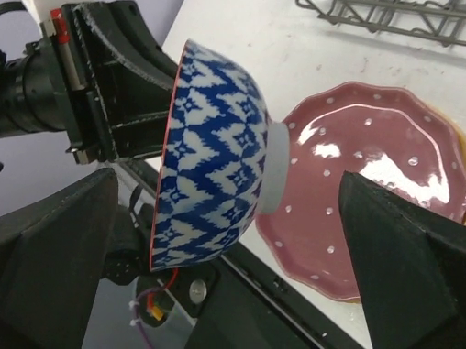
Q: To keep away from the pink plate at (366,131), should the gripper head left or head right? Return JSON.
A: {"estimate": "left"}
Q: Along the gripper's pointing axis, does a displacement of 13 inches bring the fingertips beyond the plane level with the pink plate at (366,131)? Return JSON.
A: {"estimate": true}
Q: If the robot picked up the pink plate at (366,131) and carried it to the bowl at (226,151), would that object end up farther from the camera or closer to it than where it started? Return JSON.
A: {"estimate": "closer"}
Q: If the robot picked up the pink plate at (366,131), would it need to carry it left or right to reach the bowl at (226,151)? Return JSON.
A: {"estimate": "left"}
